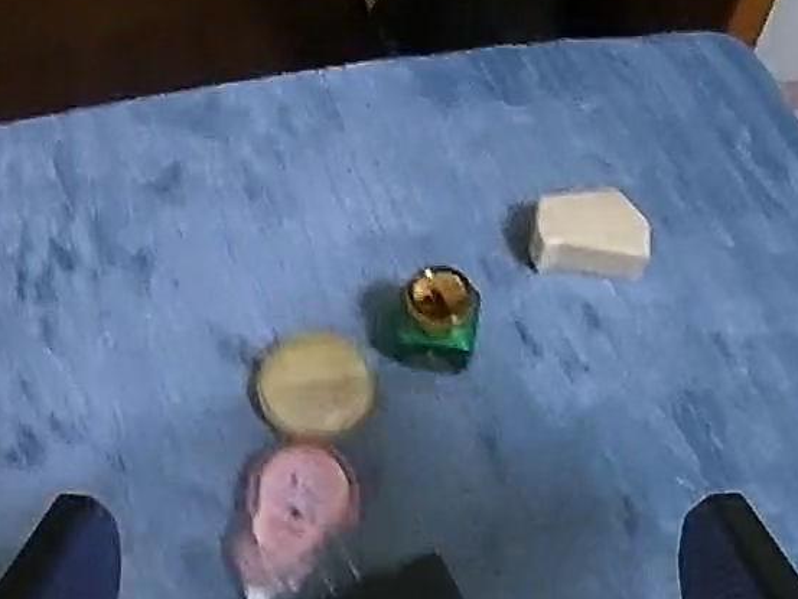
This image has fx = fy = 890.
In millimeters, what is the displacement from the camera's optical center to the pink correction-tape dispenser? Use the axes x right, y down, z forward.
-39, 98, 358
